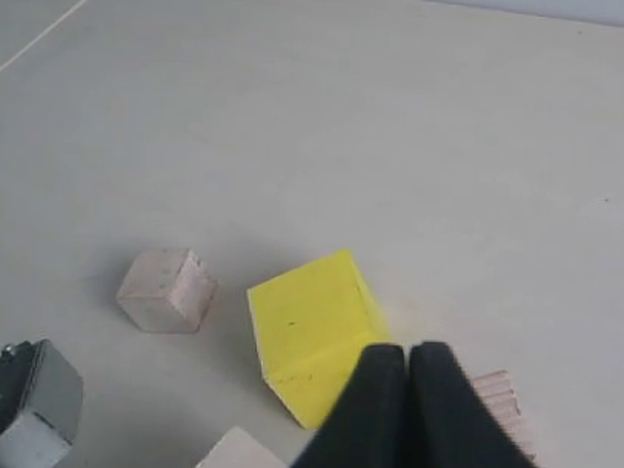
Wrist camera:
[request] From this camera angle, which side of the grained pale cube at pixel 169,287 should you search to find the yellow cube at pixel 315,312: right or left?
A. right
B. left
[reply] A
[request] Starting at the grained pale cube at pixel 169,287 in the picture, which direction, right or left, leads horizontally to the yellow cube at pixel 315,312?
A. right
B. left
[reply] A
